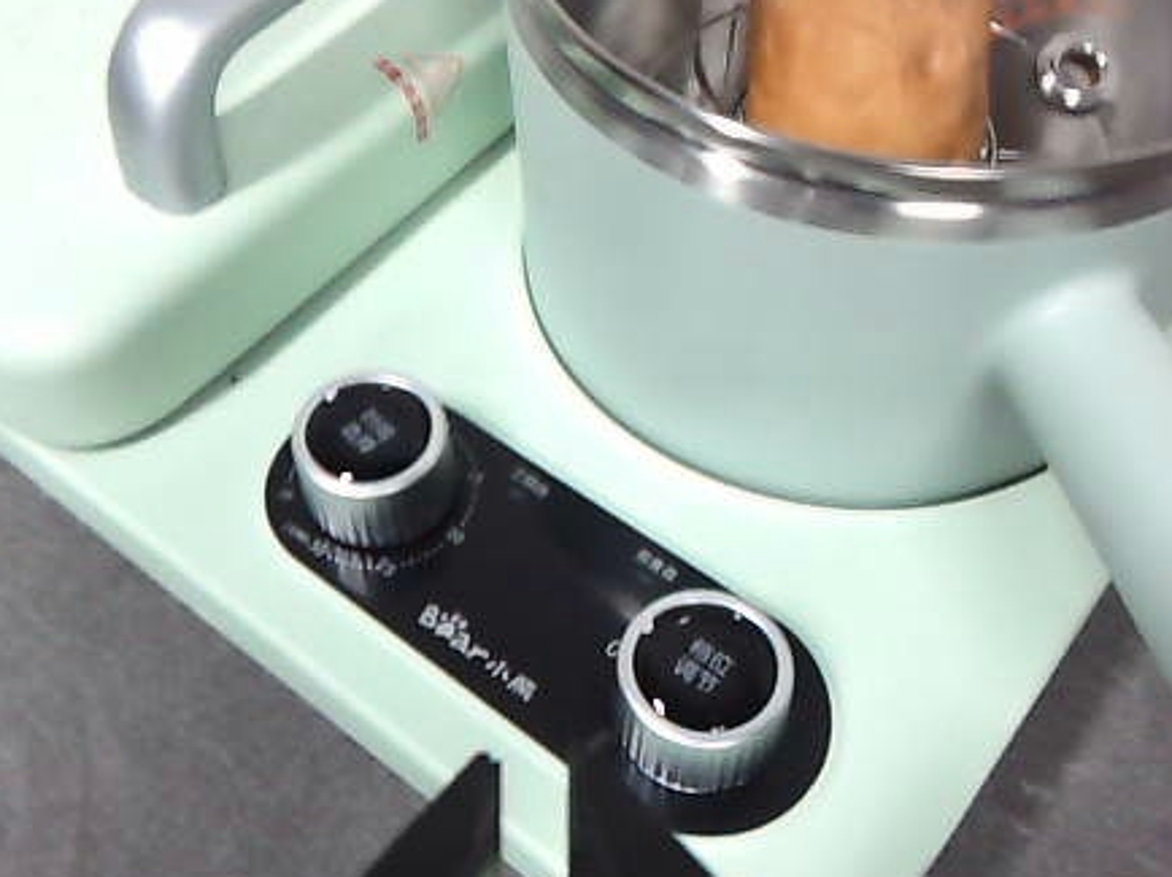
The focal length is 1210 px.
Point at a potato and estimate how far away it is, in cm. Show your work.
Pixel: (873, 9)
Edge pixels: (755, 0), (990, 17)
Apparent size = √((990 - 755)² + (17 - 0)²) = 236 px
Actual size ≈ 4.6 cm
Distance = focal length · actual size / apparent size = 1210 · 4.6 / 236 = 23.6 cm
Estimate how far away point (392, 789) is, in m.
0.29
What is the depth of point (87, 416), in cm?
26.9
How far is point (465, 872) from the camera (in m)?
0.10
